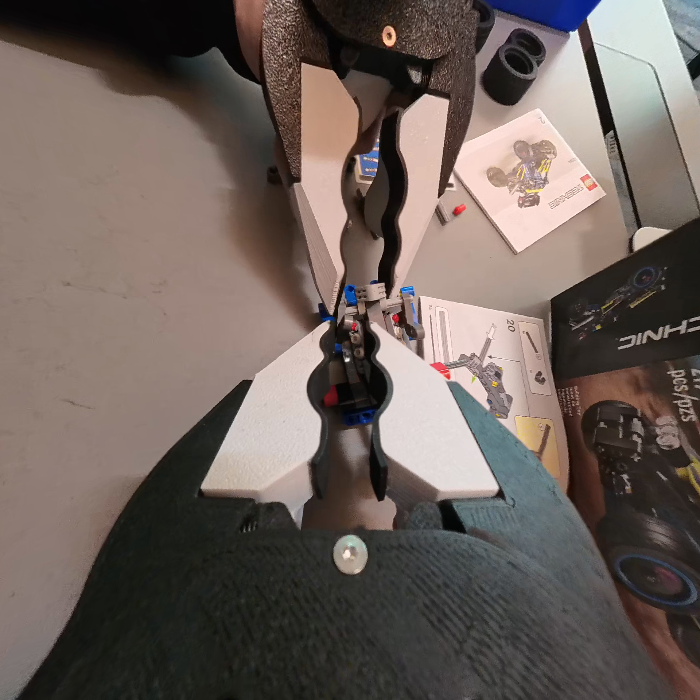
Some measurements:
Camera distance of the surface at <279, 529>? Reply in plain English.

Looks like 0.056 metres.

Can you measure the surface at <554, 89> to the surface at <93, 535>? Reply in plain English.

They're about 0.514 metres apart.

Estimate the distance from the camera to the surface at <93, 535>. Reply in plain English.

Roughly 0.135 metres.

